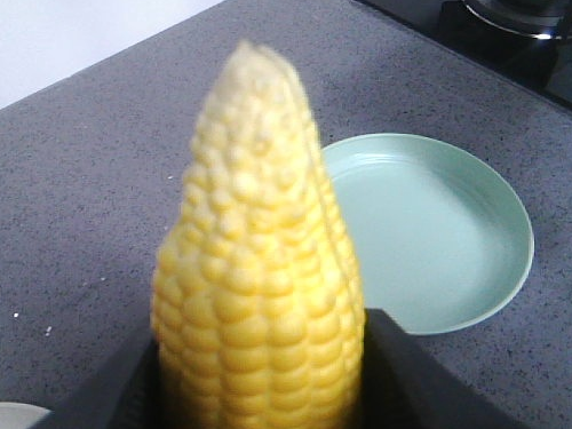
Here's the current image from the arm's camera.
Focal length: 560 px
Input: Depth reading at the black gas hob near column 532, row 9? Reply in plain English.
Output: It's roughly 63.1 centimetres from the lens.
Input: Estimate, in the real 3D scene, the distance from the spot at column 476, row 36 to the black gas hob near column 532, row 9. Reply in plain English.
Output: Around 6.2 centimetres, point to point.
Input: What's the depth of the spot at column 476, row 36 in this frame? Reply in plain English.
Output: The depth is 64.2 centimetres.
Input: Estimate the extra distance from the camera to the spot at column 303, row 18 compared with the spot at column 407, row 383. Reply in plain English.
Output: The spot at column 303, row 18 is 57.6 centimetres farther back.
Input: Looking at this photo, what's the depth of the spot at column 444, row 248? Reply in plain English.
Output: I'd estimate 45.2 centimetres.
